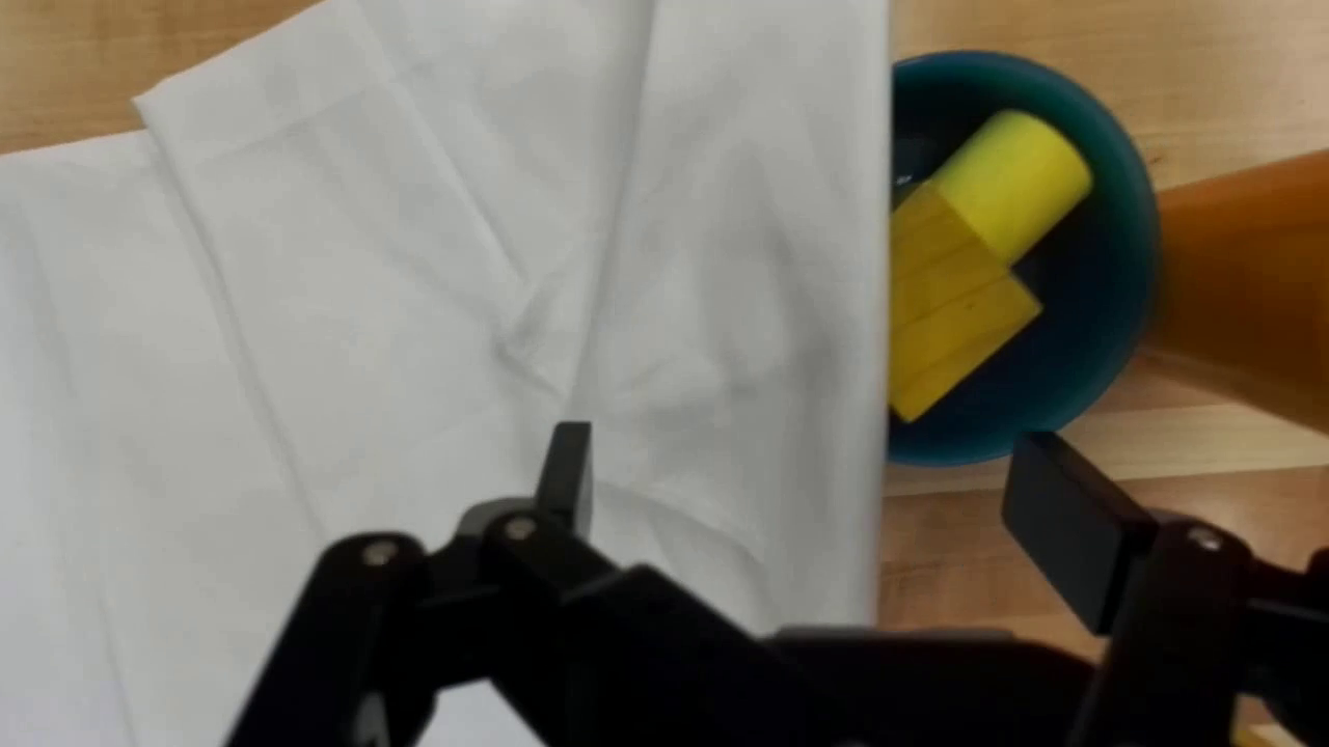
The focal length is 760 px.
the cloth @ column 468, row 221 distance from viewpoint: 27.7 centimetres
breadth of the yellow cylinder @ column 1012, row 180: 3.8 centimetres
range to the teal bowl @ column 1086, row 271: 23.9 centimetres
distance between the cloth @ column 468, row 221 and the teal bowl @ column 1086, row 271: 20.9 centimetres
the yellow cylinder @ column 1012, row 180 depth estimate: 22.0 centimetres
